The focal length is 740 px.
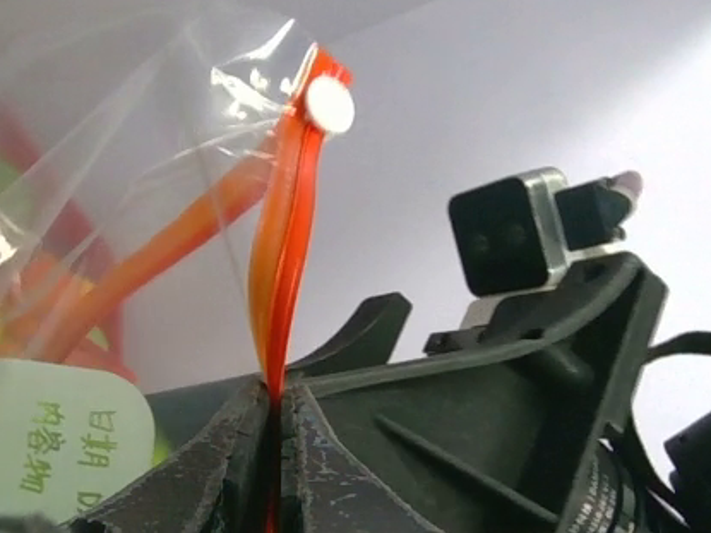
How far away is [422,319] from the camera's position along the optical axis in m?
0.82

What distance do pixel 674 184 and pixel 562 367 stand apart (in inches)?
27.59

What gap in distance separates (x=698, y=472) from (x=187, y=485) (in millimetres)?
207

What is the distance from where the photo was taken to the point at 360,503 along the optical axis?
83 millimetres

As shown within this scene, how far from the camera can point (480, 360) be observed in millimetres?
177

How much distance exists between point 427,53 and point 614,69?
8.18 inches

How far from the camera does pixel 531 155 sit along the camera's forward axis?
2.768 feet

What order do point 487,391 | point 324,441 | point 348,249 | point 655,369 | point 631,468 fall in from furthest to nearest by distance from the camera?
point 348,249, point 655,369, point 631,468, point 487,391, point 324,441

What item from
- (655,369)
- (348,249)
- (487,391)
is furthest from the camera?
(348,249)

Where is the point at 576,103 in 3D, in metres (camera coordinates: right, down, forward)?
(0.244, -0.179, 0.850)

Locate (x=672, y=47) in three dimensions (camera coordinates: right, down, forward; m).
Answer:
(0.347, -0.240, 0.851)

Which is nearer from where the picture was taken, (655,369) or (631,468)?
(631,468)

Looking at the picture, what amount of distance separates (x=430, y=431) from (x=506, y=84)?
0.75 meters

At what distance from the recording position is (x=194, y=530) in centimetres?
7.0

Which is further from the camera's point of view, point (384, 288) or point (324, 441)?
point (384, 288)

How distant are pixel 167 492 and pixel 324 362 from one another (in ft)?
0.54

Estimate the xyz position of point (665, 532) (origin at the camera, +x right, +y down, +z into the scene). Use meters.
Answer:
(0.100, 0.086, 0.240)

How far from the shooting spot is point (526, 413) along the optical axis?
18.9cm

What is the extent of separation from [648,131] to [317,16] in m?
0.38

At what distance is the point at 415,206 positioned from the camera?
0.85 meters

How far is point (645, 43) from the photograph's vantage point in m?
0.85

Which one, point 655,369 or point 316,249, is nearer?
point 655,369

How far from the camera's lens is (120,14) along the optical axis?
71.6cm
